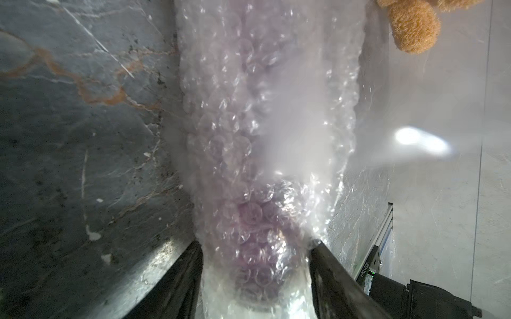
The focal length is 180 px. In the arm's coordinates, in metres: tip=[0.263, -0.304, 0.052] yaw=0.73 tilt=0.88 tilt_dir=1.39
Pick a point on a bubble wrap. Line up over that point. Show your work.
Bubble wrap: pixel (268, 65)
Spot straight below the gripper: (254, 254)
Offset right in the image ≈ -0.012 m (measured parallel to the ground, though from here the point appears right of the landing spot)
Offset up in the image ≈ 0.083 m
Image right, in the arm's axes = (cos(yaw), sin(yaw)) = (cos(0.73), sin(0.73)) = (0.745, 0.667)
Image up, in the arm's axes = (-sin(yaw), cos(yaw)) = (-0.667, 0.745)
Move = offset right * image right + offset up * image up = -0.012 * (0.745, 0.667) + 0.083 * (-0.667, 0.745) = (-0.064, 0.054) m
Goal = tip + move = (0.263, -0.304) + (-0.064, 0.054) = (0.199, -0.250) m
Distance to move = sqrt((-0.064)^2 + 0.054^2) = 0.084 m
Lined up before moving (within 0.02 m)? 0.084 >= 0.02, so no
